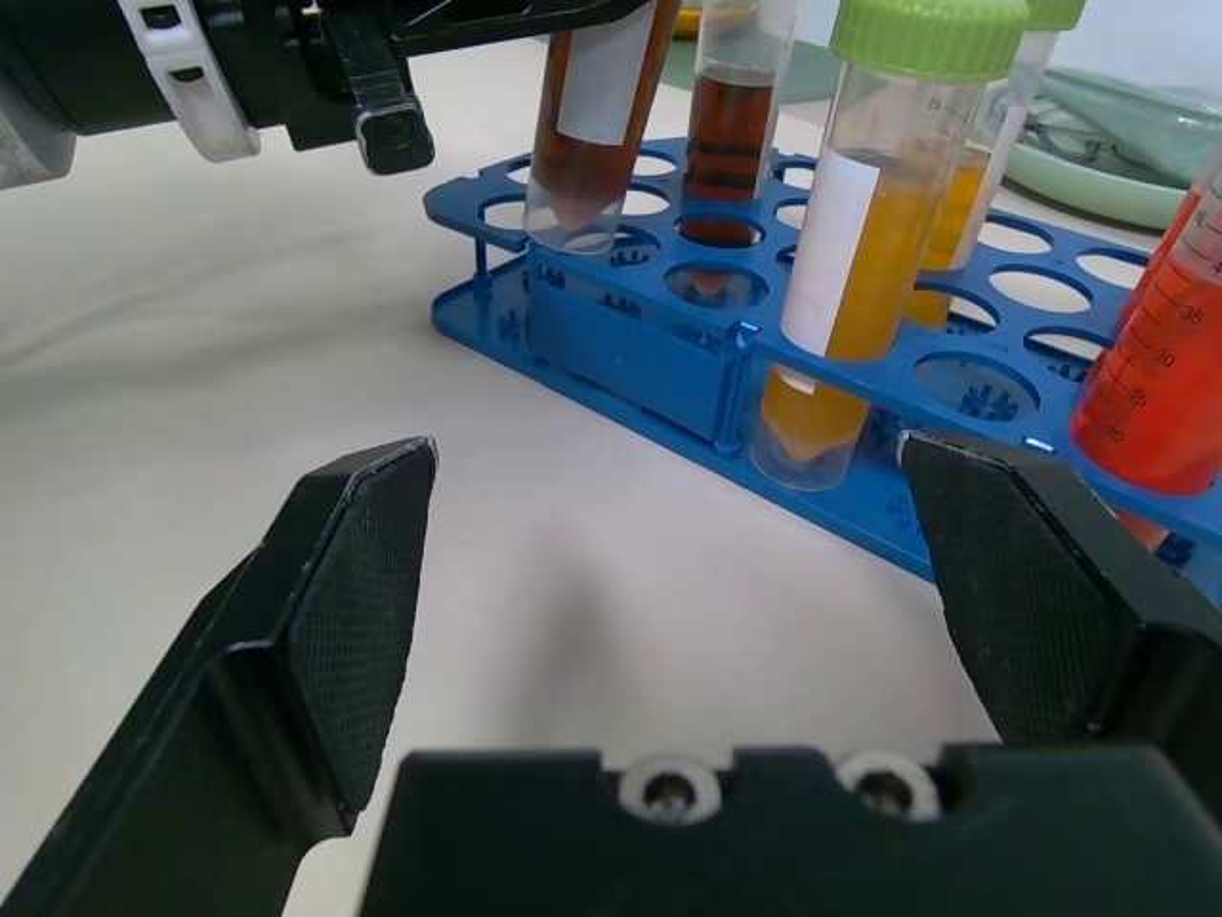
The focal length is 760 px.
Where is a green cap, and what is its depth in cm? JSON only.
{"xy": [927, 39], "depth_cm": 13.2}
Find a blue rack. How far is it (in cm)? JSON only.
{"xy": [613, 333], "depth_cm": 21.3}
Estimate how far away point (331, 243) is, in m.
0.298
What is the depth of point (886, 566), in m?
0.191
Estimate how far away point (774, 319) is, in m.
0.192
